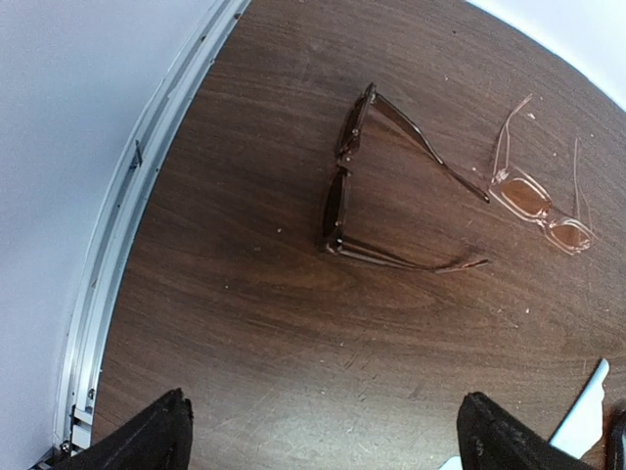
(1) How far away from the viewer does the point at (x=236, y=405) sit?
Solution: I'd say 22.8 cm.
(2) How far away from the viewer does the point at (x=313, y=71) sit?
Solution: I'd say 28.8 cm.
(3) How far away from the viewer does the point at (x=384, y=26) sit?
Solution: I'd say 31.6 cm.
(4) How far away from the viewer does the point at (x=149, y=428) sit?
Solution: I'd say 6.9 cm.
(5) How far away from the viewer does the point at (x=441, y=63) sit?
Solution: I'd say 31.9 cm.
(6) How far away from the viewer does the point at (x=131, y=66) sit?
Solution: I'd say 23.5 cm.
